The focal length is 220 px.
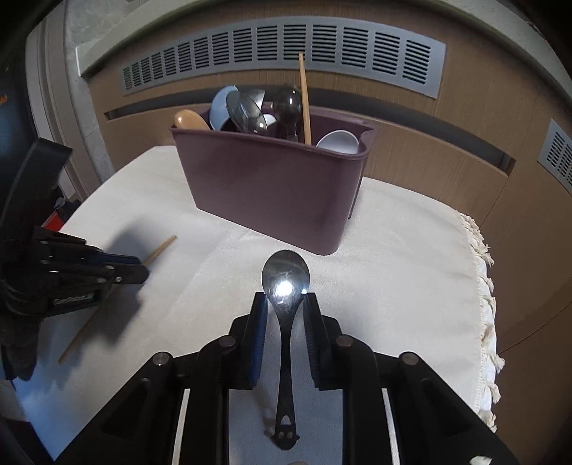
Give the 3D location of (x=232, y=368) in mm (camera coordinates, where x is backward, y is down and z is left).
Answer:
(-69, 45, 19)

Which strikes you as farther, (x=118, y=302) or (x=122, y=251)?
(x=122, y=251)

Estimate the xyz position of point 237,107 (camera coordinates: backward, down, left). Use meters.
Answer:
(-0.151, -0.109, 0.038)

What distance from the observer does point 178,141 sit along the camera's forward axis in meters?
0.18

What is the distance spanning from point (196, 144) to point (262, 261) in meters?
0.12

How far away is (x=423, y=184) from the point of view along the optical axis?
0.26 m

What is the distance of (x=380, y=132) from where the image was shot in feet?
0.79

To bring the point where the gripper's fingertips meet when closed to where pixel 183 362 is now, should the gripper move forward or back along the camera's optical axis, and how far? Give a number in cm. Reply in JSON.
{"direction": "back", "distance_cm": 6.0}

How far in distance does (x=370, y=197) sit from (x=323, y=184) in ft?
0.47

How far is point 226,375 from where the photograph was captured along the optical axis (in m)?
0.06

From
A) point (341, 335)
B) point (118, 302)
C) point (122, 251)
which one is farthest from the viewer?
point (122, 251)

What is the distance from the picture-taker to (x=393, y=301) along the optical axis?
165 millimetres

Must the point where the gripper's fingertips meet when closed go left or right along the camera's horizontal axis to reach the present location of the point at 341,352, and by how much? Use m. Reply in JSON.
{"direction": "right", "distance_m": 0.019}

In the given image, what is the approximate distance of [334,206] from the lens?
156 mm

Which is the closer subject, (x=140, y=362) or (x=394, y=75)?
(x=140, y=362)

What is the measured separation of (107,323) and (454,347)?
12.13 inches

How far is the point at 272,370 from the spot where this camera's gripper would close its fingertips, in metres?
0.05

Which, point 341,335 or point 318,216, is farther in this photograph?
point 318,216

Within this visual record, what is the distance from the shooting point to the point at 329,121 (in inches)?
6.98

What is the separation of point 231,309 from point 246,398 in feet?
0.23

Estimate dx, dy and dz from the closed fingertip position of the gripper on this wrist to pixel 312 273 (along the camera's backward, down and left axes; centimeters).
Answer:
(-5.8, -1.0, -2.3)

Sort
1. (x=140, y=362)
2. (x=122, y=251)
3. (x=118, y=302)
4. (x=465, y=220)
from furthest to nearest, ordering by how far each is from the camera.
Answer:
(x=465, y=220)
(x=122, y=251)
(x=118, y=302)
(x=140, y=362)

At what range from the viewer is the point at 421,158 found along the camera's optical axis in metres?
0.24

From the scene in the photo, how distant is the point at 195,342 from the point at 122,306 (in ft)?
0.28

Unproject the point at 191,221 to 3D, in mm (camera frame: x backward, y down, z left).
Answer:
(-231, -24, 105)

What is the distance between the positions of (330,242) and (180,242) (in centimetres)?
14.8

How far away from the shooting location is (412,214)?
0.24m
